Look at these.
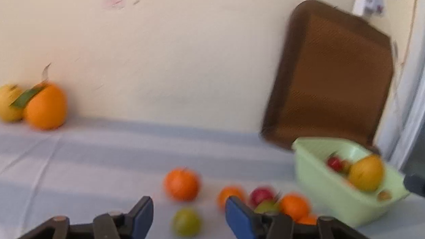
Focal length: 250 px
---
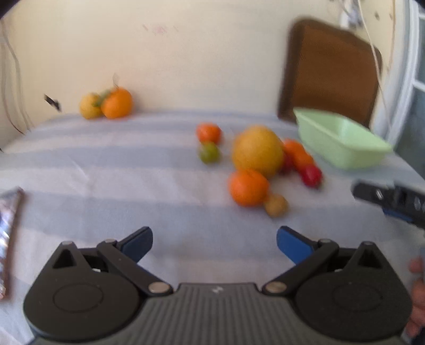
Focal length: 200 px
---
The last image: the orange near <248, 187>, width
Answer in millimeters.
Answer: Looks like 44 mm.
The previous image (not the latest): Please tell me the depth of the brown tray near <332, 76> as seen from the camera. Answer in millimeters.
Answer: About 477 mm from the camera.
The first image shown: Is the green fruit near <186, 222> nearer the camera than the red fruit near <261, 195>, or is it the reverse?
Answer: The closer one is the green fruit.
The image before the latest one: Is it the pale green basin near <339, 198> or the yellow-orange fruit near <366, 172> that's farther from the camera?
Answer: The yellow-orange fruit, by depth.
